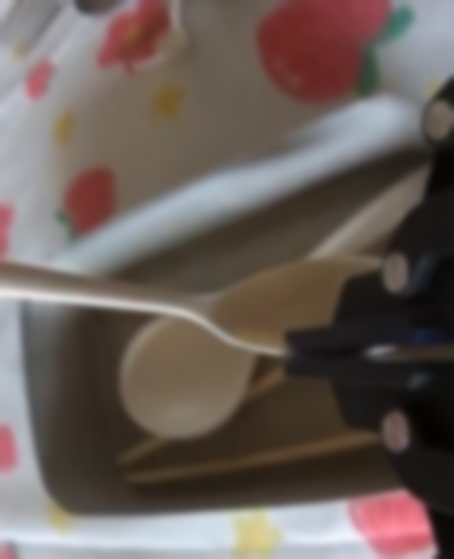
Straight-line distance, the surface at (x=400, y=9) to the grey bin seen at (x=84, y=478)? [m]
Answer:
0.281 m
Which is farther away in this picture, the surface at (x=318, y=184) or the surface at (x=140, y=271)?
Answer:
the surface at (x=140, y=271)
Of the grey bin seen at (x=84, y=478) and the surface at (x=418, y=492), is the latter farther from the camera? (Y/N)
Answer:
N
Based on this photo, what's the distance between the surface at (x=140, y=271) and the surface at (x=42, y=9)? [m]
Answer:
0.300 m
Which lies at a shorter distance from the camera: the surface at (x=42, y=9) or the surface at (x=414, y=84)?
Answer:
the surface at (x=414, y=84)
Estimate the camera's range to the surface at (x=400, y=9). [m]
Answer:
0.206 m
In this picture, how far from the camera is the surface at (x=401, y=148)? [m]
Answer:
0.184 m
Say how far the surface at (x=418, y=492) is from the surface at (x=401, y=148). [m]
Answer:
0.148 m
